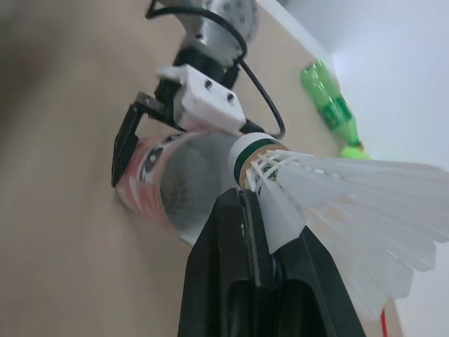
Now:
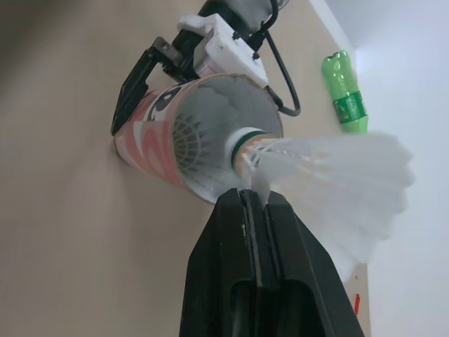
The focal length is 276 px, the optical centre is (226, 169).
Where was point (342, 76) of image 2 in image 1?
[322, 85]
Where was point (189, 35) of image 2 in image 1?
[167, 85]
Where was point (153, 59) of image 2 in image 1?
[138, 112]
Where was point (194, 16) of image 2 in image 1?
[169, 67]
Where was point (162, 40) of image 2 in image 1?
[144, 94]
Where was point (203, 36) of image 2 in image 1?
[179, 85]
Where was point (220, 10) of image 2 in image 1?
[192, 59]
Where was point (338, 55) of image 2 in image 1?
[314, 66]
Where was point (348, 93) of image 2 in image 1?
[331, 100]
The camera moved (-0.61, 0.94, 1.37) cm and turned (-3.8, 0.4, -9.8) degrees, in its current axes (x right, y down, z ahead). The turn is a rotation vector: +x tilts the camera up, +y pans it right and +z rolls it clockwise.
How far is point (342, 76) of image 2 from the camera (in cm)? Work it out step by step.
Match in image 1: (322, 85)
Lens distortion: small
Corrected for the turn = (322, 85) rotated by (3.8, -0.4, 9.8) degrees = (337, 83)
Disparity in y = 83 − 76 = 7 px, too small to triangulate
Depth by eye ≈ 59.7 cm
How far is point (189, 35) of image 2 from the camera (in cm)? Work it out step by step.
Match in image 1: (167, 85)
Lens distortion: small
Corrected for the turn = (167, 85) rotated by (3.8, -0.4, 9.8) degrees = (181, 55)
Disparity in y = 55 − 35 = 20 px
Pixels from centre = 55 − 169 = -114 px
Depth = (focal length × move down − pixels from centre × move ahead) / disparity = (276 × 0.94 − (-114) × 1.37) / 20 = (259.44 − (-156.18)) / 20 = 415.62 / 20 = 20.8 cm
